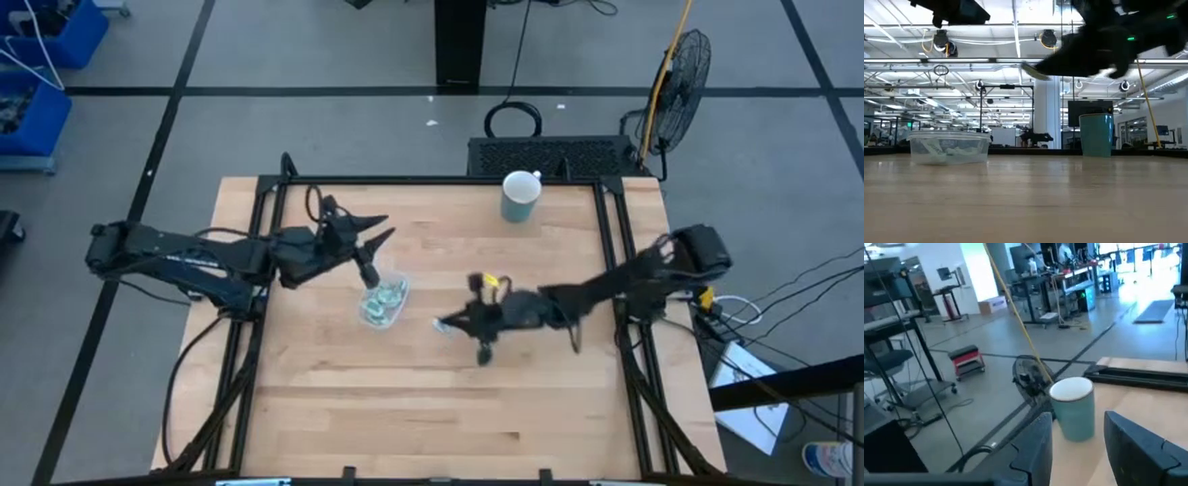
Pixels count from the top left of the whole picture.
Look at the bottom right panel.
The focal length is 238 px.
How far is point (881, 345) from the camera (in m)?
2.629
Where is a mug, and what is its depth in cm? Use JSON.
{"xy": [1073, 408], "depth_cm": 46.3}
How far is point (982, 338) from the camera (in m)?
4.743
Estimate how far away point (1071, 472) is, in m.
0.445
